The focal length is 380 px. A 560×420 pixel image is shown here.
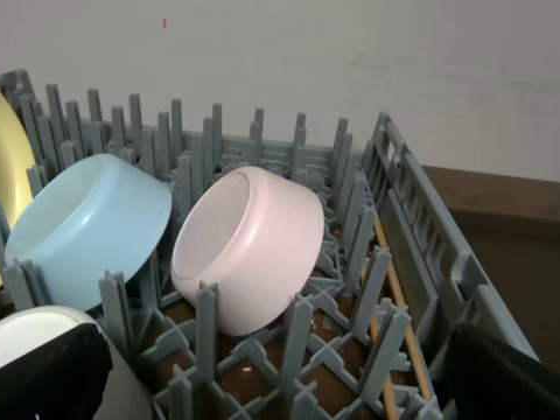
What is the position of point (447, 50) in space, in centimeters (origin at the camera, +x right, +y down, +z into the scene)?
(23.0, -21.9, 52.4)

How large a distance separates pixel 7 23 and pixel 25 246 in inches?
18.92

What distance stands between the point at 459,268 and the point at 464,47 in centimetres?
40.2

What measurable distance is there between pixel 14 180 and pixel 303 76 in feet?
1.277

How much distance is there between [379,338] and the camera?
215mm

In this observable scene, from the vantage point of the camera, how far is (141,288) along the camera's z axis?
0.269 m

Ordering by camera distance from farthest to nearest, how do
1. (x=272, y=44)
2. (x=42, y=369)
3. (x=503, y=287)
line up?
(x=272, y=44) > (x=503, y=287) > (x=42, y=369)

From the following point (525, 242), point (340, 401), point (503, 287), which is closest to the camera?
point (340, 401)

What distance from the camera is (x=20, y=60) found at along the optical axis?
55.5 cm

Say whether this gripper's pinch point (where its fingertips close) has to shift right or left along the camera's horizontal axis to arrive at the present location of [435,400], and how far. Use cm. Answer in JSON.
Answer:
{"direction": "right", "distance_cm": 10.1}

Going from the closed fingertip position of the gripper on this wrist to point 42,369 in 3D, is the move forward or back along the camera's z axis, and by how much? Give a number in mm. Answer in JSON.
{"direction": "back", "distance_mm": 26}

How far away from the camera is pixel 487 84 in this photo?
21.47 inches

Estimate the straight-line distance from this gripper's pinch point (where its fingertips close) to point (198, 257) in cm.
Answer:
15.0

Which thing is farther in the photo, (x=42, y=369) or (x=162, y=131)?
(x=162, y=131)

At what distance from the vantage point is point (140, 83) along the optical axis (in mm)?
564

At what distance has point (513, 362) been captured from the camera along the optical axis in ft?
0.236

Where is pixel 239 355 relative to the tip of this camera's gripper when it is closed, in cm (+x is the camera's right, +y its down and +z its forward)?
(-2.4, 6.5, 16.1)

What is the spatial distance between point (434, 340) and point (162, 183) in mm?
228

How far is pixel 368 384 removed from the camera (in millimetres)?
234

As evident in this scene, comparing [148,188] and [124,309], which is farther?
[148,188]

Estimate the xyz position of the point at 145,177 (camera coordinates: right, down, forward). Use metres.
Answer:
(-0.098, -0.023, 0.271)

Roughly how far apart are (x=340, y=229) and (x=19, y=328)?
12.62 inches

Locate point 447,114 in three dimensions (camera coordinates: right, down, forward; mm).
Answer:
(249, -142, 569)

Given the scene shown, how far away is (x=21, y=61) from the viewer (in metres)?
0.556

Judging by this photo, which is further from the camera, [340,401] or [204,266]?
[340,401]

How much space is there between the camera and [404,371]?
264 millimetres

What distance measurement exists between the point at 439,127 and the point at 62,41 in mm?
572
